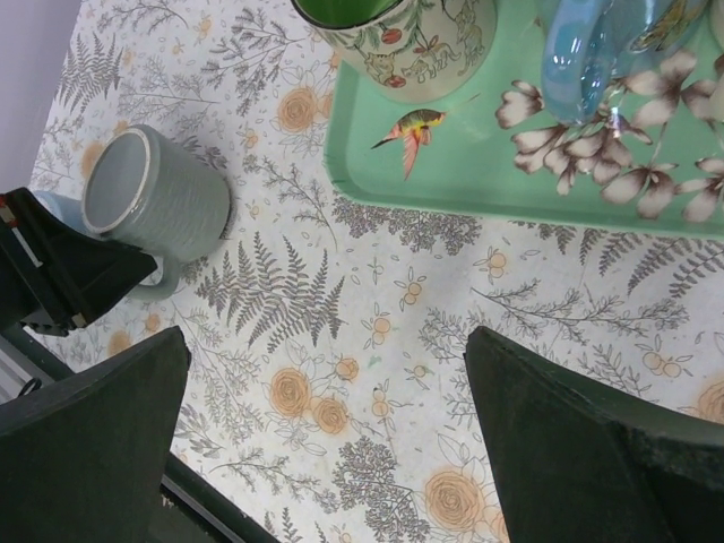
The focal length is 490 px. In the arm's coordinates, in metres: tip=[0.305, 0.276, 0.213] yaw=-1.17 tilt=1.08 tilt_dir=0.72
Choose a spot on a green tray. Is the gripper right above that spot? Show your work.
Green tray: at (523, 187)
Going straight down, the gripper lands at: (487, 335)
Offset right in the image ≈ 0.028 m
Offset up in the image ≈ 0.097 m
Image right, in the arm's axes = (cos(yaw), sin(yaw)) = (cos(-1.17), sin(-1.17)) = (0.390, -0.921)
Image up, in the arm's axes = (-sin(yaw), cos(yaw)) = (0.921, 0.390)
Move = offset right × image right + offset up × image up = 0.028 × (0.390, -0.921) + 0.097 × (0.921, 0.390) = (0.100, 0.012) m
Target = tip + move = (0.305, 0.276) + (0.100, 0.012) = (0.405, 0.288) m
Distance to move = √(0.100² + 0.012²) = 0.101 m
Lined up (within 0.02 m)? 0.101 ≥ 0.02, so no
